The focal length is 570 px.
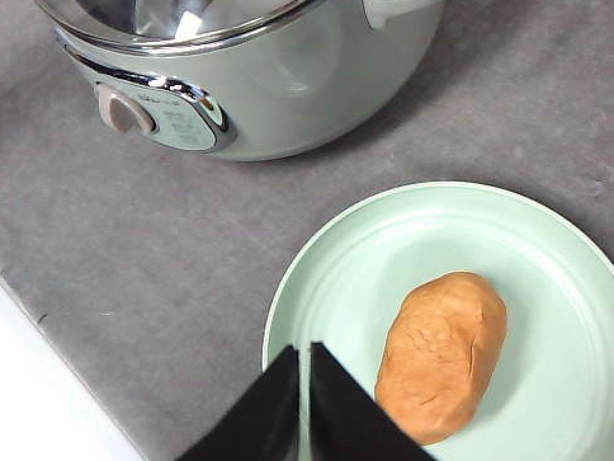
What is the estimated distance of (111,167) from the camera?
0.434m

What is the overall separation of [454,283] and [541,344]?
6.9 cm

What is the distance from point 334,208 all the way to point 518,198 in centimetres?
11.5

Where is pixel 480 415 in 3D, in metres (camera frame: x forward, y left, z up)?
(0.313, -0.094, -0.100)

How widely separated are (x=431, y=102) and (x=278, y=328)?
0.183m

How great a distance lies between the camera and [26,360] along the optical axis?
395 mm

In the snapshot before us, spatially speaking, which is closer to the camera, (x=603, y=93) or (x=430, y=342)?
(x=430, y=342)

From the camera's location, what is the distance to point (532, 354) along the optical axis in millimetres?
316

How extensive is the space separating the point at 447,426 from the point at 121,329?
222 mm

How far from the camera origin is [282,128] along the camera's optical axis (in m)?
0.338

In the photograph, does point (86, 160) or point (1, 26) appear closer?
point (86, 160)

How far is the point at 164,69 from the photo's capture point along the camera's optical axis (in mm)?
293

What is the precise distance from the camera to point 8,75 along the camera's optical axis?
0.493 meters

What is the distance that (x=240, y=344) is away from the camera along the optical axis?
0.363 meters

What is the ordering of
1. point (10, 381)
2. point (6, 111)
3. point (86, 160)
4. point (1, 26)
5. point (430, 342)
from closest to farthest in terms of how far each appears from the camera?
point (430, 342) → point (10, 381) → point (86, 160) → point (6, 111) → point (1, 26)

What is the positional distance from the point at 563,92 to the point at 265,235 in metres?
0.212

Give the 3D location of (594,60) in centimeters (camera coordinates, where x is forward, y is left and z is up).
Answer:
(36.9, -18.3, 10.9)

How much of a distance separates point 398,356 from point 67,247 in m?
0.262

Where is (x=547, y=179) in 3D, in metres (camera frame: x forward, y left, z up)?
(0.351, -0.146, 0.031)

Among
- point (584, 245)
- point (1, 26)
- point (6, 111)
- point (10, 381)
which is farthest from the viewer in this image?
point (1, 26)

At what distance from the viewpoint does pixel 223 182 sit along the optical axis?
406 mm

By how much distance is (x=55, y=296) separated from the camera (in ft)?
1.336
